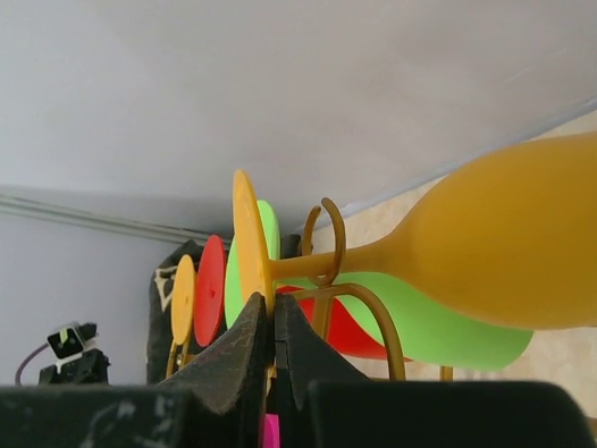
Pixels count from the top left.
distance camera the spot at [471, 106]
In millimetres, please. Around 485 millimetres.
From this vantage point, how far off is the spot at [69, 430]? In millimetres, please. Around 31 millimetres.
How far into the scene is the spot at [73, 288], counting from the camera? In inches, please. Around 38.4 inches.
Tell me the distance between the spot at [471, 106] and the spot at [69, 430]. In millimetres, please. Around 517 millimetres.
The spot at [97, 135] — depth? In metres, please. Around 0.636 metres.
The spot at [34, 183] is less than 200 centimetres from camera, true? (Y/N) Y.
